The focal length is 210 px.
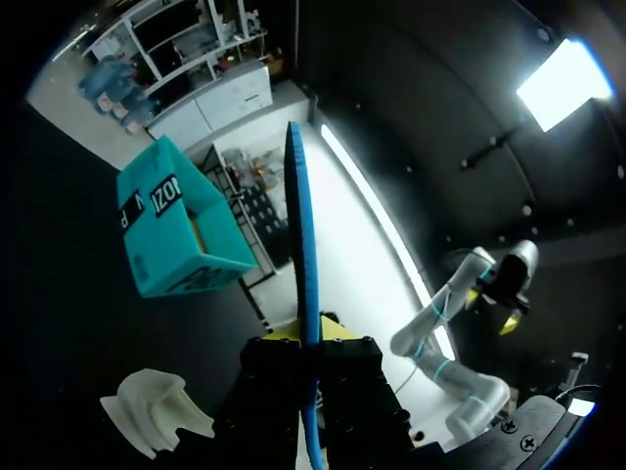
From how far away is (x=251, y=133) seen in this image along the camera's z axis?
3.231 m

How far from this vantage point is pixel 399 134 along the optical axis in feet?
8.933

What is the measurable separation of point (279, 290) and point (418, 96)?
3439mm

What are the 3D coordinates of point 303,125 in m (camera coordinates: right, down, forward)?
(-0.202, -2.304, 3.715)

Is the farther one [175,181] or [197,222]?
[197,222]

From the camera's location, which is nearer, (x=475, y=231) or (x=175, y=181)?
(x=175, y=181)

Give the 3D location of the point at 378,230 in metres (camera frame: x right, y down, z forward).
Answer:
(1.109, -0.167, 3.450)

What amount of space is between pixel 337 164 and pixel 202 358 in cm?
371.5

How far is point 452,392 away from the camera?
1.216 feet

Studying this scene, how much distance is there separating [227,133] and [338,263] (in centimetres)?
284.1

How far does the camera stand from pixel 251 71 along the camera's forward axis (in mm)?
2012

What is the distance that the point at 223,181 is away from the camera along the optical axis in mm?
3398

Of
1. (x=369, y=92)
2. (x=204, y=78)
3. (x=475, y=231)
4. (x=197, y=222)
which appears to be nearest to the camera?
(x=197, y=222)

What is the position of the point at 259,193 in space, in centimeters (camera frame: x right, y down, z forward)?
(-79.8, -69.1, 292.9)

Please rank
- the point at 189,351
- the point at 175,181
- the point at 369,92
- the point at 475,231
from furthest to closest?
the point at 369,92 → the point at 475,231 → the point at 189,351 → the point at 175,181

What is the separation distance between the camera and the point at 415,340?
0.590 m

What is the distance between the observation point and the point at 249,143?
3469mm

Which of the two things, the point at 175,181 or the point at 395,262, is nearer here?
the point at 175,181

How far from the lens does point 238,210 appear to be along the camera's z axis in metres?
3.271

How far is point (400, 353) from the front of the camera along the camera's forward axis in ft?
2.032

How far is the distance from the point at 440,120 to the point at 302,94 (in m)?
2.440

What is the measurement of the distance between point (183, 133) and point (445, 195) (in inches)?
158.20

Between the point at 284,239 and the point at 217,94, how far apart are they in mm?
2306
